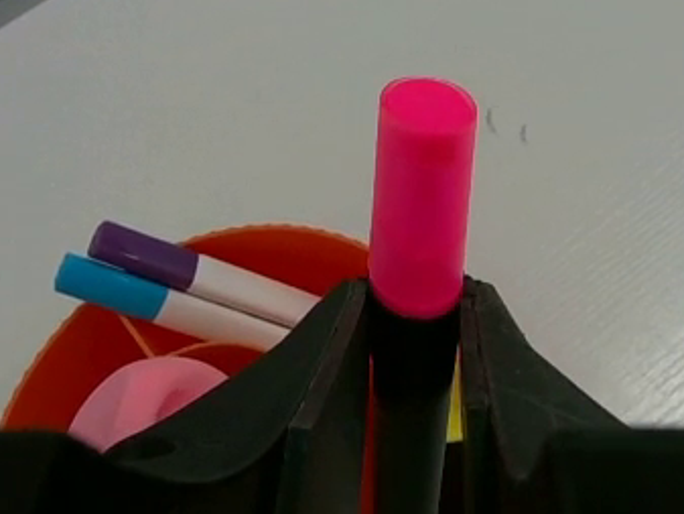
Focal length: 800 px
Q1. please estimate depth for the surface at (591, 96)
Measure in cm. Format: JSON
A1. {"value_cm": 35.0}

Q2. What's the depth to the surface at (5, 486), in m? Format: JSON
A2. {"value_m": 0.036}

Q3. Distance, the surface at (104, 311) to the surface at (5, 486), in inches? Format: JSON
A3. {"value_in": 8.7}

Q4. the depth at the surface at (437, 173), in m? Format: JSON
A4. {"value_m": 0.114}

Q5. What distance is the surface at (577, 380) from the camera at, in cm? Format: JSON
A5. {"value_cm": 30.5}

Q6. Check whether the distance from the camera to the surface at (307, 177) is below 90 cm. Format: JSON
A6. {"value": true}

